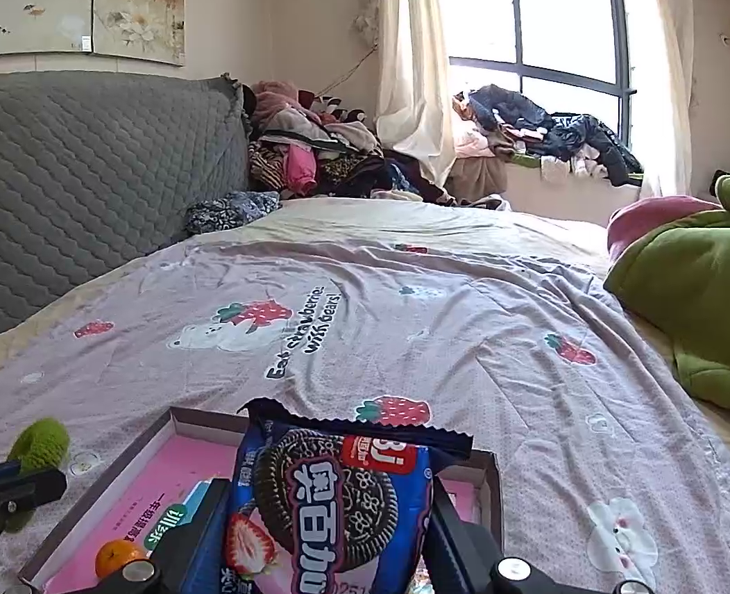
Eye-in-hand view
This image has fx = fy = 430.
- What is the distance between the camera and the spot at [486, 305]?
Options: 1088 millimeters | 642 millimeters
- 642 millimeters
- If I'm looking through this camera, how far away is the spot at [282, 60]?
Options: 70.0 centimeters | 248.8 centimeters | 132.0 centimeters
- 248.8 centimeters
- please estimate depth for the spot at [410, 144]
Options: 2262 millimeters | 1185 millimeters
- 2262 millimeters
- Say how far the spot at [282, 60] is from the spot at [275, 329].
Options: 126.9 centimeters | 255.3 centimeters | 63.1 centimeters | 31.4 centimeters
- 255.3 centimeters
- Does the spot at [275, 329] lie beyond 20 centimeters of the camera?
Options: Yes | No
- Yes
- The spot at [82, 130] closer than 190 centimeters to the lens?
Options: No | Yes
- Yes
